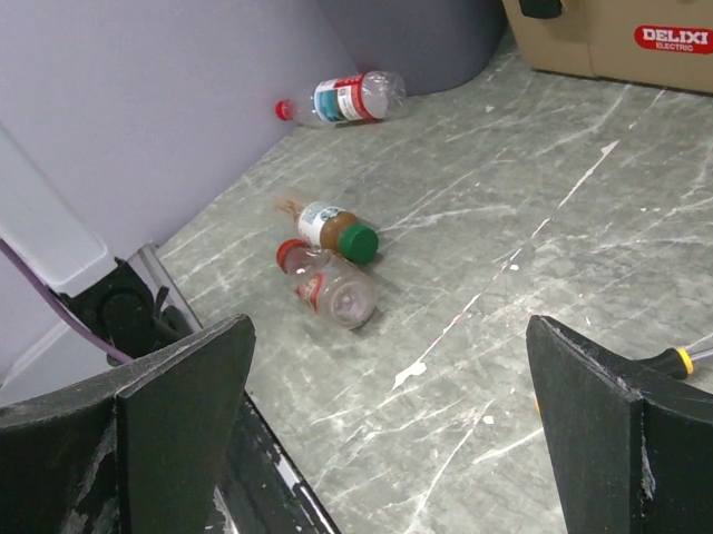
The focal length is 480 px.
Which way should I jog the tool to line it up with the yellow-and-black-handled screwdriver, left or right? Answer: Right
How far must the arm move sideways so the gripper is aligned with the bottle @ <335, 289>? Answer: Left: 60 millimetres
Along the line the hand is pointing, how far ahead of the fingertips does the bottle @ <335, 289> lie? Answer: 180 millimetres
